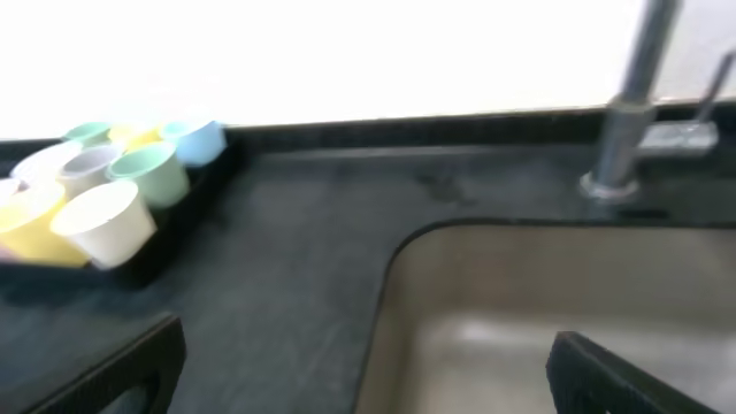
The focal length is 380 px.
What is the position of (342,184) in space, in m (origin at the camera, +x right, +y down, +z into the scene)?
(-0.030, -0.032, 0.468)

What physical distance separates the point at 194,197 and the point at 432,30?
13.31 inches

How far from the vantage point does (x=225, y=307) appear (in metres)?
0.355

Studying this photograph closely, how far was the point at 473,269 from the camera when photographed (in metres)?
0.351

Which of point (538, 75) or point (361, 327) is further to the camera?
point (538, 75)

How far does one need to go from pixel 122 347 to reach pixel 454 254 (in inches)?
12.17

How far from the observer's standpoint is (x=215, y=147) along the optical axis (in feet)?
1.640

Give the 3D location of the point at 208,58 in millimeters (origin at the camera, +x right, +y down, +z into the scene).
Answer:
(-209, -202, 496)

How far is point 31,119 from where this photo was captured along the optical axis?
25.35 inches

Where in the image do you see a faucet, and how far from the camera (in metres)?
(628, 115), 0.332 metres

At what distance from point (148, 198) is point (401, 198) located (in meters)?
0.289

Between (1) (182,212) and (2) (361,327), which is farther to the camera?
(1) (182,212)

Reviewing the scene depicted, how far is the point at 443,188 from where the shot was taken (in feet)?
1.409

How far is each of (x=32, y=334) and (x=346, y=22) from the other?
465mm

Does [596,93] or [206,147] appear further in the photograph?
[206,147]

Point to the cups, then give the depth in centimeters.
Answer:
(106, 219), 35.1 centimeters

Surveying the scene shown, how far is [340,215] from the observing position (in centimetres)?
42.5

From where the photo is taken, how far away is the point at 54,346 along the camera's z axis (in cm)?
35.7

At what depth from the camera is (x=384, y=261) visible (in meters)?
0.363
